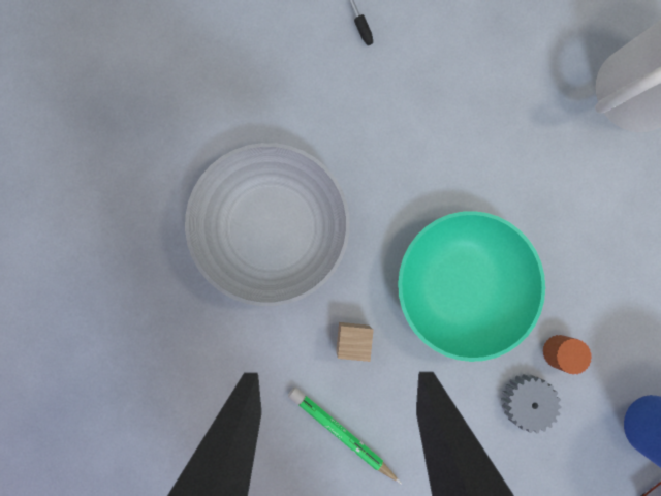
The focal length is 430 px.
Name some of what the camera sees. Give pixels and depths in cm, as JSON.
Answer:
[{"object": "cap", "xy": [567, 353], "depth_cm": 34.7}, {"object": "pencil", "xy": [341, 432], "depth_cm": 34.7}, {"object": "bowl", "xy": [471, 286], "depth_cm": 36.4}, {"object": "plug", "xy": [362, 25], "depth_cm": 36.5}, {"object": "gear", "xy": [531, 403], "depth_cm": 35.0}, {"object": "block", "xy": [354, 341], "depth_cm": 33.5}]

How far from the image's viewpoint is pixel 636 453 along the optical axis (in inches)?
14.45

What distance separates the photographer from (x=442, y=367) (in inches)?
14.29

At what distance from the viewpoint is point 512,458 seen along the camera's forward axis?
0.362 m

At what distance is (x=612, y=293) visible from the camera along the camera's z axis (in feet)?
1.225

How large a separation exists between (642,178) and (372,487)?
1.163 feet

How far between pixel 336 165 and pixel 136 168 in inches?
6.56

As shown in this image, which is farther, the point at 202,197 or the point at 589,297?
the point at 589,297

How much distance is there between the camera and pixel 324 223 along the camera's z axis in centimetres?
35.3

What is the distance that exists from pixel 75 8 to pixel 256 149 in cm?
20.3

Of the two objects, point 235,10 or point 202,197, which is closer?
point 202,197

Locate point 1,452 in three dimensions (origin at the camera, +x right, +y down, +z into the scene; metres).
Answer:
(-0.262, 0.162, 0.343)

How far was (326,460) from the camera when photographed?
354mm

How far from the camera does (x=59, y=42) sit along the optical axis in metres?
0.361

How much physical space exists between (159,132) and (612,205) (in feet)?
1.299

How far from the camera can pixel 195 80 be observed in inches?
14.38

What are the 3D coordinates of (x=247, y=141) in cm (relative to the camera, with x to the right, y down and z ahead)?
(-7.0, -9.1, 36.5)
